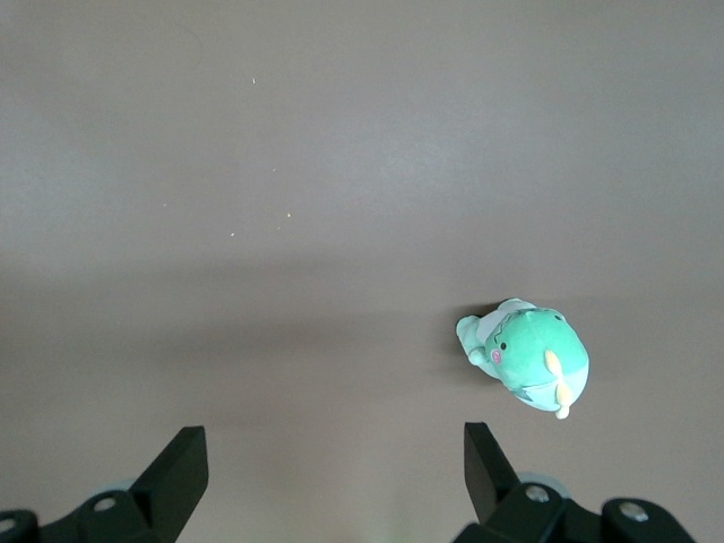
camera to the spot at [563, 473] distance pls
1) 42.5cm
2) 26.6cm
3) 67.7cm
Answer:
3)
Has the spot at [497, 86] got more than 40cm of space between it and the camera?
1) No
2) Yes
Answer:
2)
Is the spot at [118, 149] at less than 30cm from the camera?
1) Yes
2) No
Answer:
2)
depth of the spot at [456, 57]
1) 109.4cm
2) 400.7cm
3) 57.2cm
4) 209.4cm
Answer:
3)
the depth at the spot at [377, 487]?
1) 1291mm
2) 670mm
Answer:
2)
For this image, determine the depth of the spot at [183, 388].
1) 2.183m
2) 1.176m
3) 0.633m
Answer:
3)
